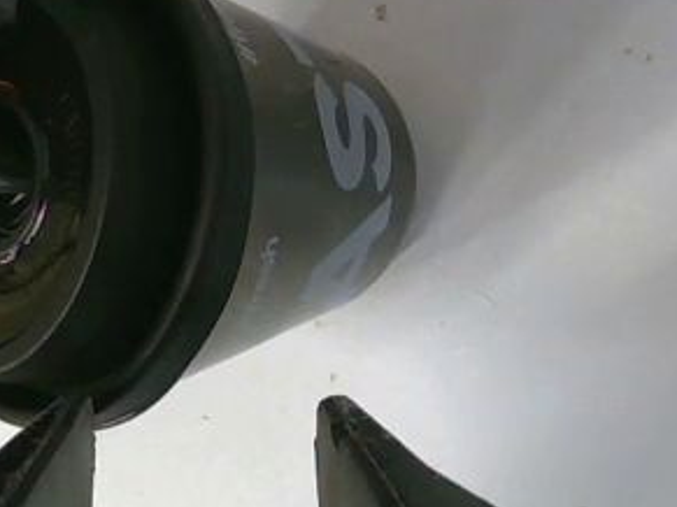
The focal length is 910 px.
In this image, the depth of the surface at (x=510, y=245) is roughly 21.6 centimeters.
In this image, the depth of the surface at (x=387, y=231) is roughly 20.9 centimeters.
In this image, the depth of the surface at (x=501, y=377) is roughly 22.1 centimeters.
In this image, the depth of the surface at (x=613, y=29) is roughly 20.1 centimeters.
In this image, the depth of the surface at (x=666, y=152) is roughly 19.8 centimeters.
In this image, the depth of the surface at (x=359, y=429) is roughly 12.4 centimeters.
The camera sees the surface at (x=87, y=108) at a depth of 13.4 centimeters.
